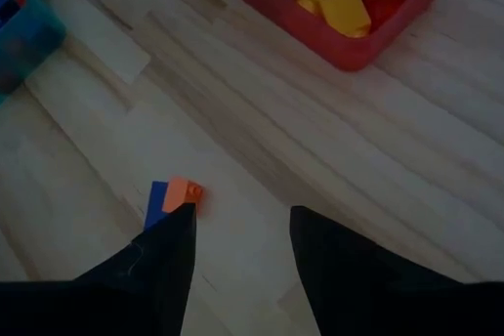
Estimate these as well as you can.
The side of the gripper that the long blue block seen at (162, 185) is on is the left.
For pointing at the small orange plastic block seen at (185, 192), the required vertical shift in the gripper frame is down.
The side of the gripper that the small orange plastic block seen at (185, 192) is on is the left.
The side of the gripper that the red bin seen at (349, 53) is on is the right.
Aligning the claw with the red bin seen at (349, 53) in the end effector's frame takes 9.4 cm right and 4.8 cm up.
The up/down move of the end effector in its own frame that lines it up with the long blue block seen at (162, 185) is 7.1 cm down.
